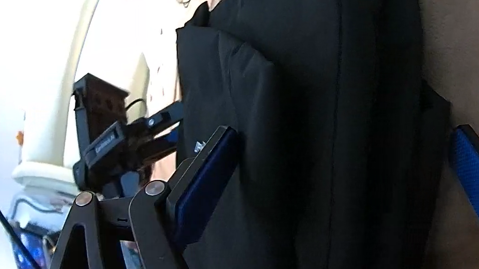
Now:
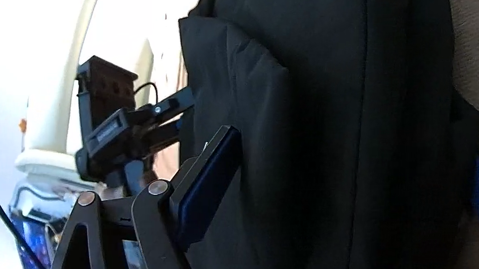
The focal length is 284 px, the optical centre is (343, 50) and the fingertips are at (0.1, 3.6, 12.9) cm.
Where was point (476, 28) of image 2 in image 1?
[447, 28]
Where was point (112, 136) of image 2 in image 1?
[109, 147]
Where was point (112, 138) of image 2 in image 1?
[109, 149]
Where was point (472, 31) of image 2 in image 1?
[443, 32]
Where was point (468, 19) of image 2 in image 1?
[439, 21]
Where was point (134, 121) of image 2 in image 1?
[129, 132]
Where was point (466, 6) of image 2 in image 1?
[437, 9]
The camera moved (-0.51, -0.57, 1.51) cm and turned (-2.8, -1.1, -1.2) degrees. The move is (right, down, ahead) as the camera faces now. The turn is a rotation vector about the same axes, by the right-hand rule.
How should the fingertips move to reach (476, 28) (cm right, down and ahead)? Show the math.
Same point in image 1: (447, 28)
Lens distortion: too large to triangulate
Estimated depth ≈ 11.0 cm
Right of the camera ≈ 5.6 cm
Down from the camera ≈ -0.9 cm
Offset = (right, down, depth) − fingertips = (5.6, -0.9, 11.0) − (0.1, 3.6, 12.9) = (5.5, -4.5, -1.9) cm
Between the fingers? no
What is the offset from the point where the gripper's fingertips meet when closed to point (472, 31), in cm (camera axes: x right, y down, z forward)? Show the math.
Same point in image 1: (443, 32)
Lens distortion: too large to triangulate
Estimated depth ≈ 11.1 cm
Right of the camera ≈ 5.5 cm
Down from the camera ≈ -0.8 cm
Offset = (right, down, depth) − fingertips = (5.5, -0.8, 11.1) − (0.1, 3.6, 12.9) = (5.4, -4.4, -1.8) cm
Between the fingers? no
